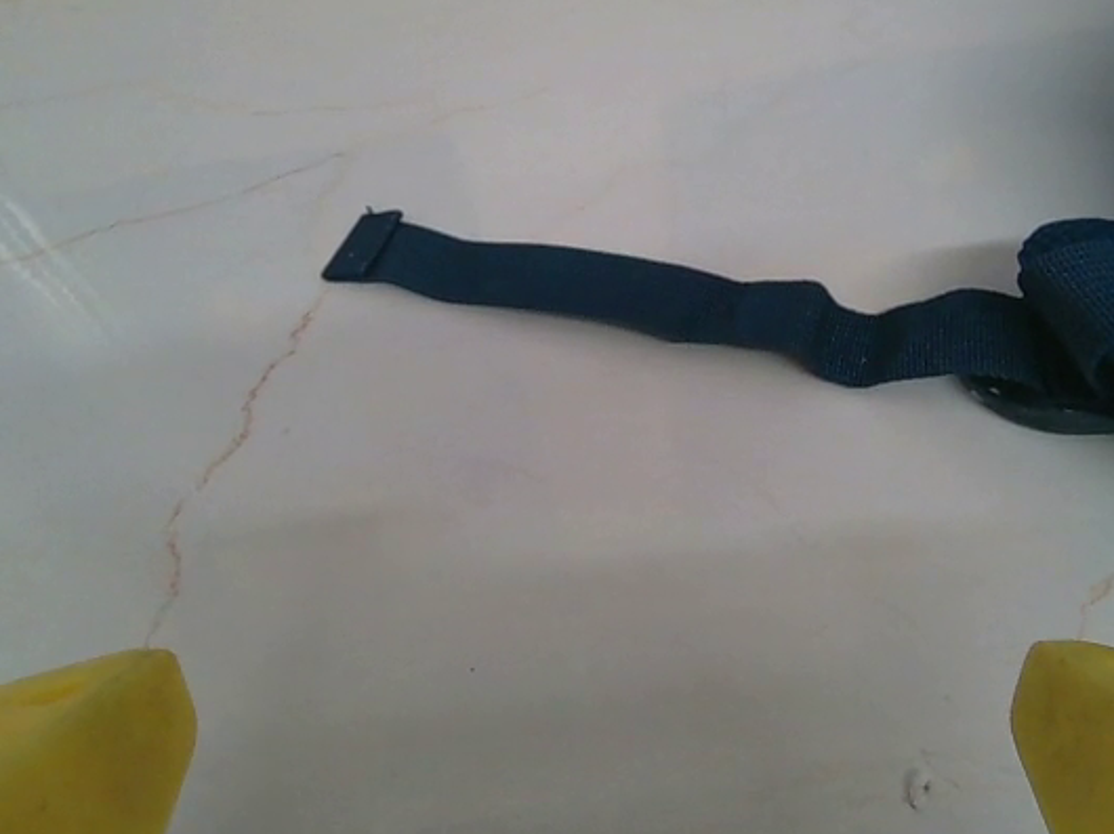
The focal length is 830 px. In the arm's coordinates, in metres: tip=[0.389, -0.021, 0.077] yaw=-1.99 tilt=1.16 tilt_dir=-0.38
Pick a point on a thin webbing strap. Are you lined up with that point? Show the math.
Thin webbing strap: at (606, 288)
Spot straight below the gripper: (635, 805)
Gap right in the picture ≈ -0.003 m
Gap up in the picture ≈ 0.117 m
Picture right, in the arm's axes = (cos(yaw), sin(yaw)) = (cos(-1.99), sin(-1.99)) = (-0.407, -0.913)
Picture up, in the arm's axes = (-sin(yaw), cos(yaw)) = (0.913, -0.407)
Move = gap right × picture right + gap up × picture up = -0.003 × (-0.407, -0.913) + 0.117 × (0.913, -0.407) = (0.108, -0.045) m
New position = tip + move = (0.389, -0.021) + (0.108, -0.045) = (0.497, -0.066) m
Length of the move = √(0.108² + (-0.045)²) = 0.117 m
Lined up (within 0.02 m)? 0.117 ≥ 0.02, so no
